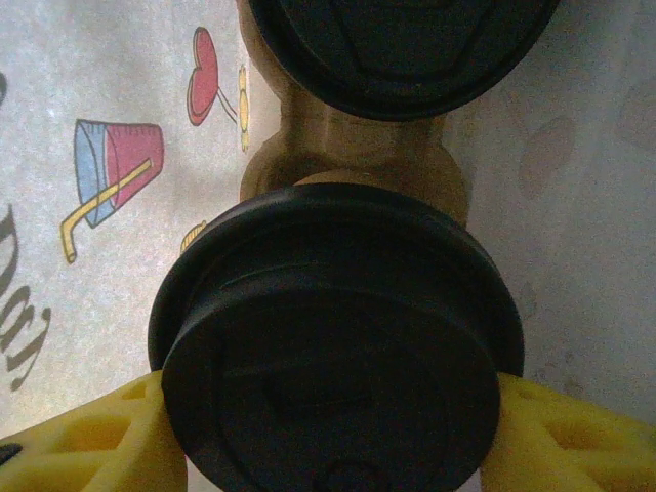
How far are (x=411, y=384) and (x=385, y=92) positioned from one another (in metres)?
0.075

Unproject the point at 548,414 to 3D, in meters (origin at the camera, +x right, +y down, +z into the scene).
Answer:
(0.039, 0.029, 0.070)

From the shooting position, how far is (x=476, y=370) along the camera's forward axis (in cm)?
7.2

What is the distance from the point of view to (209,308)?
0.228ft

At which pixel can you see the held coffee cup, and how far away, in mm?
(338, 349), 72 mm

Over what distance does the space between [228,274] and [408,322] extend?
0.116ft

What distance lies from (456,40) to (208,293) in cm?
8.7

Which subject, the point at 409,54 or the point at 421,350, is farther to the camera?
the point at 409,54

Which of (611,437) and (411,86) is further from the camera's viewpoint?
(411,86)

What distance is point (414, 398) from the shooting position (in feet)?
0.248

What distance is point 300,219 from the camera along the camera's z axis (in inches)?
3.10

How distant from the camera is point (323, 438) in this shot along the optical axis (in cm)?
8.1

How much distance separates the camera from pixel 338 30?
0.101 metres

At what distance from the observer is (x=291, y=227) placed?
80 mm

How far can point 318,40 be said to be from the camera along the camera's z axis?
0.102m

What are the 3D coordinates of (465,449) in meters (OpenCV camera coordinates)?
(0.021, 0.030, 0.060)

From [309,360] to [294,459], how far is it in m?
0.027
